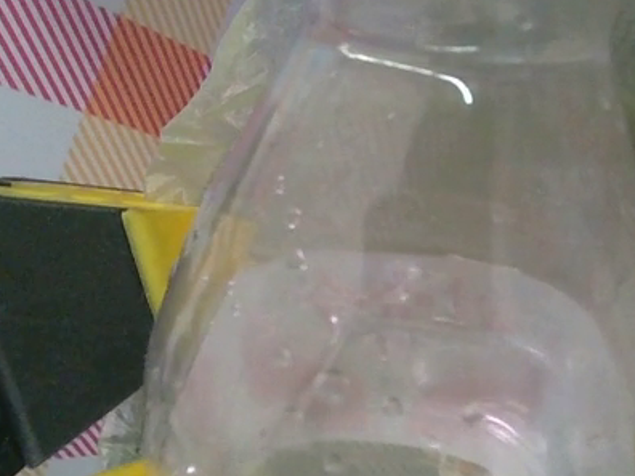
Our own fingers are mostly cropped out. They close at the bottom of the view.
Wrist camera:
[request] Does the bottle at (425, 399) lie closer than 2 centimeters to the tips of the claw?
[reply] no
